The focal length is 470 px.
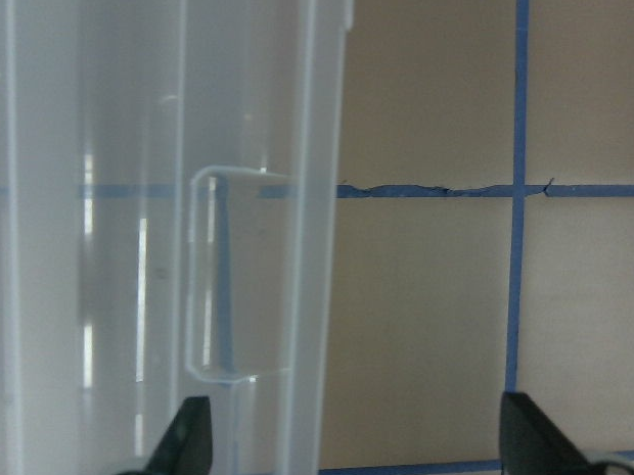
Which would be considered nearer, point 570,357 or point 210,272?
point 210,272

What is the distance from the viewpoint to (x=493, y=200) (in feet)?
1.26

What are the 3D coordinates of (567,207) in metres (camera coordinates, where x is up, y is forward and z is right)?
(0.025, 0.390, 0.208)

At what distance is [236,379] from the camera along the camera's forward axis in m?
0.39

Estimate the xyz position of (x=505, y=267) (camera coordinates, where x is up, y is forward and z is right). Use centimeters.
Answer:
(-2.5, 39.2, 15.7)

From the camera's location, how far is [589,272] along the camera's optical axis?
39.9cm

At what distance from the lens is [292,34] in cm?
35.7

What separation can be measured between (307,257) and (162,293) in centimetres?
11.7

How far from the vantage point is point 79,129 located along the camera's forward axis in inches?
13.91

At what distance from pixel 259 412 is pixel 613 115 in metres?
0.38

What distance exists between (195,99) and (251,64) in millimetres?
49

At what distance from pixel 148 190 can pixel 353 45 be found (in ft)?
0.63

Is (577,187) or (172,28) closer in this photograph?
(172,28)

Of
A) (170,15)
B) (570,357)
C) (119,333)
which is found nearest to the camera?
(170,15)

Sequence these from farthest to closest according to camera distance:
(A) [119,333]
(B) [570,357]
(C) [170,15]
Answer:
(B) [570,357] > (A) [119,333] > (C) [170,15]

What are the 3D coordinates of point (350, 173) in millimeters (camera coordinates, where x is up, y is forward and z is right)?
(51, 373, 26)

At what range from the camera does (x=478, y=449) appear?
0.41m

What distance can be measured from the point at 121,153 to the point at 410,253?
0.782 feet

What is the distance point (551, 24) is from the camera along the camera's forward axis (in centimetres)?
37.1

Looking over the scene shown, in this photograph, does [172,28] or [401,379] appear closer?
[172,28]

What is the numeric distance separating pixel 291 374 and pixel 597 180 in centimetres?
30.0

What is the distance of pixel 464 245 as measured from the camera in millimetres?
387

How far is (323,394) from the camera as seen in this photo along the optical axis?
0.39m
